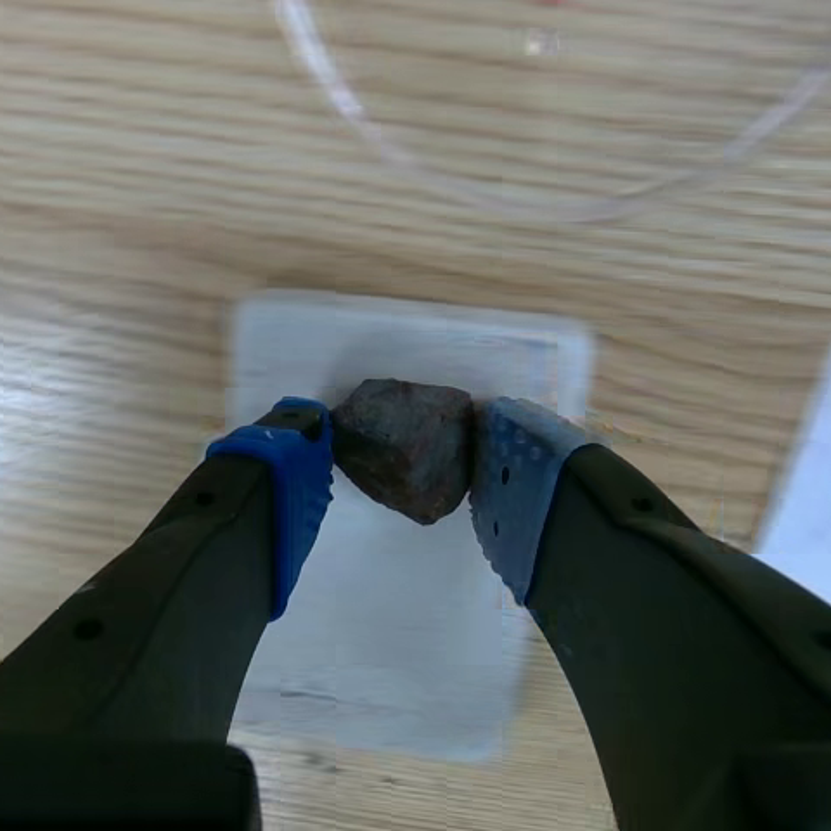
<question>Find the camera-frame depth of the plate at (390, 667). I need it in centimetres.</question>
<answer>14.6 cm.</answer>
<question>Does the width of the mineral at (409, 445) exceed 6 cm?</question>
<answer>no</answer>
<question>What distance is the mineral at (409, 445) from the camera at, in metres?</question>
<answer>Looks like 0.129 m.</answer>
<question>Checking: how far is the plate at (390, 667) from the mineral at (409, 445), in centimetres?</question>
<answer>5.1 cm</answer>
